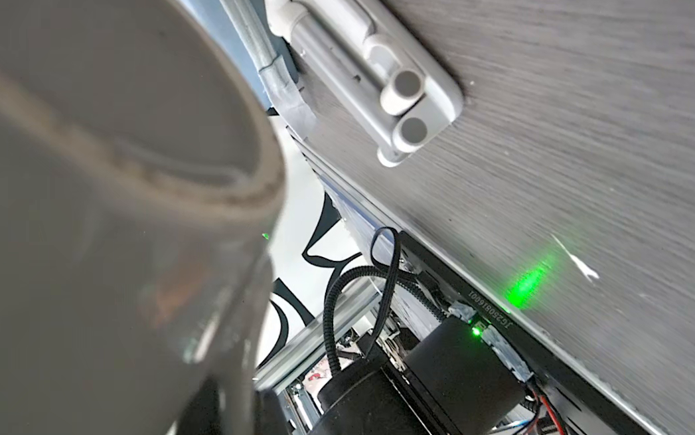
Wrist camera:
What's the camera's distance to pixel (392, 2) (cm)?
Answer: Roughly 15.9cm from the viewpoint.
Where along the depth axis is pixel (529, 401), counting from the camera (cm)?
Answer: Somewhere near 34.0cm.
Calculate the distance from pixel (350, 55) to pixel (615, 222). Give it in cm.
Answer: About 10.4cm apart.
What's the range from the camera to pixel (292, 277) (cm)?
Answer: I'd estimate 66.3cm.
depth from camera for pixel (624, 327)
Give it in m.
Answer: 0.206m from the camera.
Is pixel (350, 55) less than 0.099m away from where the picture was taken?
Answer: nope
